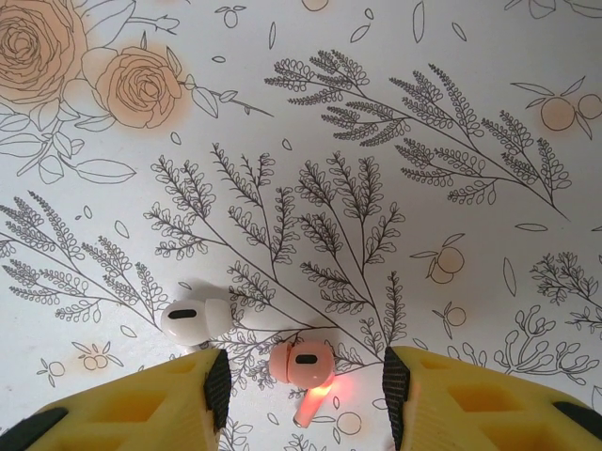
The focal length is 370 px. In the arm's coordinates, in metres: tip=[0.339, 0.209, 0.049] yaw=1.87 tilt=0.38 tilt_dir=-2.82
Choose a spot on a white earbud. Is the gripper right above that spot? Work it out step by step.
White earbud: pixel (191, 321)
Going straight down, the gripper lands at: (308, 319)
Offset right in the picture ≈ -0.037 m
Offset up in the picture ≈ 0.004 m
Picture right, in the arm's axes = (cos(yaw), sin(yaw)) = (cos(1.87), sin(1.87)) = (-0.295, 0.956)
Picture up, in the arm's axes = (-sin(yaw), cos(yaw)) = (-0.956, -0.295)
Move = offset right * picture right + offset up * picture up = -0.037 * (-0.295, 0.956) + 0.004 * (-0.956, -0.295) = (0.007, -0.037) m
Goal = tip + move = (0.339, 0.209) + (0.007, -0.037) = (0.346, 0.172) m
Length of the move = sqrt(0.007^2 + (-0.037)^2) = 0.038 m
Lined up (within 0.02 m)? 0.038 >= 0.02, so no
